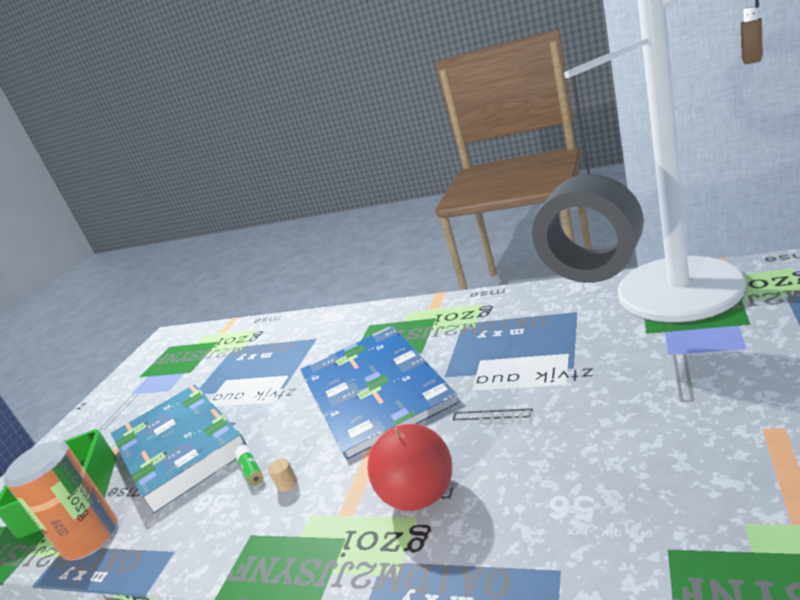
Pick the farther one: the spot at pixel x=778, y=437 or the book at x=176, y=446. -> The book at x=176, y=446
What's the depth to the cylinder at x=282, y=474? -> About 679 mm
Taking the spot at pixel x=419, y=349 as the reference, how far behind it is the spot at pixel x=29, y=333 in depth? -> About 2684 mm
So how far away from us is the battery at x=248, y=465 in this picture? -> About 718 mm
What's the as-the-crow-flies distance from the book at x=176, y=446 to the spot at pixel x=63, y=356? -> About 2705 mm
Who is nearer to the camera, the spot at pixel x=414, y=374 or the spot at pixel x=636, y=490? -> The spot at pixel x=636, y=490
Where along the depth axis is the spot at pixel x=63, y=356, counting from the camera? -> About 3095 mm
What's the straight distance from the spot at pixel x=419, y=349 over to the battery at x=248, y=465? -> About 279 mm
